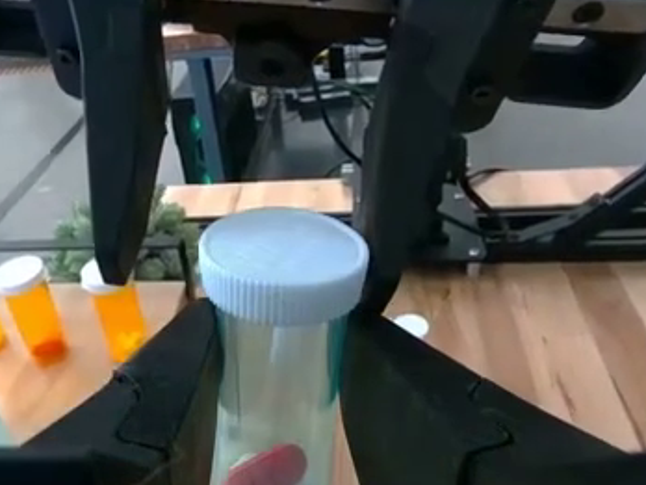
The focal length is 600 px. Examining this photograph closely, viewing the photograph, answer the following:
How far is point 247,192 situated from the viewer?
76.7 centimetres

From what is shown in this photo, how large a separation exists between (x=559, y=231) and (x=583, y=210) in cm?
2.7

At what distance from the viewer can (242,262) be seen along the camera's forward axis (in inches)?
3.84

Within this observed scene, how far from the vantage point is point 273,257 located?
10.0 centimetres

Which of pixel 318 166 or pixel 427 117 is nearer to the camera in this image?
pixel 427 117

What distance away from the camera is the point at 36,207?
247.1cm

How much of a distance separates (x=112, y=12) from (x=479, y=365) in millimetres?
460

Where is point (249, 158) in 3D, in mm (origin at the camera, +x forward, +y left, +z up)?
(2146, 269, 301)

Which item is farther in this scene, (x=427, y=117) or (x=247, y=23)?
(x=247, y=23)

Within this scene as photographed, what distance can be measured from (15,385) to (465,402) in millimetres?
312

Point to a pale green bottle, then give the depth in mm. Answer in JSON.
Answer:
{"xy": [271, 376], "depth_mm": 100}

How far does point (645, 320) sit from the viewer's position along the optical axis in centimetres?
54.4

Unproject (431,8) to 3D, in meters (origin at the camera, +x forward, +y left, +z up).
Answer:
(0.111, -0.019, 0.042)

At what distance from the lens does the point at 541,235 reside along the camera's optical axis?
60.6cm

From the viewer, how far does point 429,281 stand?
0.604 m

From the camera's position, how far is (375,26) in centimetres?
14.0

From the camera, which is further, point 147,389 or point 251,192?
point 251,192

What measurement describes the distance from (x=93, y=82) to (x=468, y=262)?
522 mm
